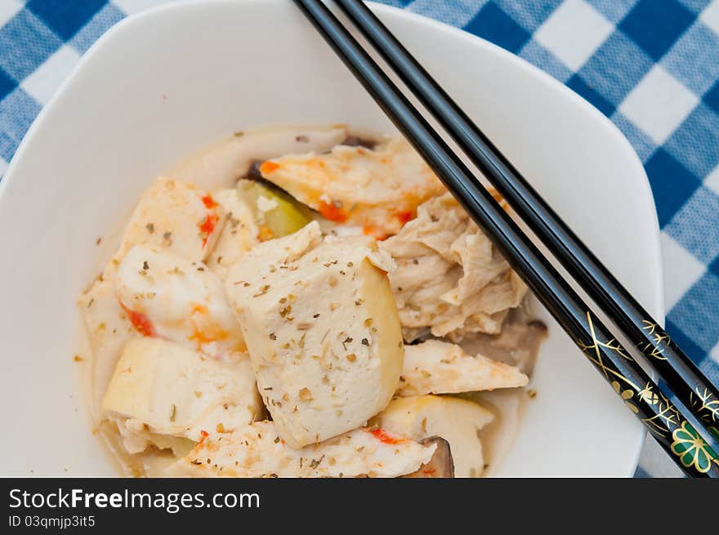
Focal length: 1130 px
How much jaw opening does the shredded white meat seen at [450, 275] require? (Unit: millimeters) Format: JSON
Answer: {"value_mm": 36}
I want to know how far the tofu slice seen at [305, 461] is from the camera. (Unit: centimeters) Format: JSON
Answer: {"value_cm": 26.8}
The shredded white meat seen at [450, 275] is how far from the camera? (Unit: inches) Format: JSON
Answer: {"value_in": 11.2}
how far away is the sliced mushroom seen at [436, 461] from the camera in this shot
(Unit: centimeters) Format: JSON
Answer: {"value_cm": 27.1}
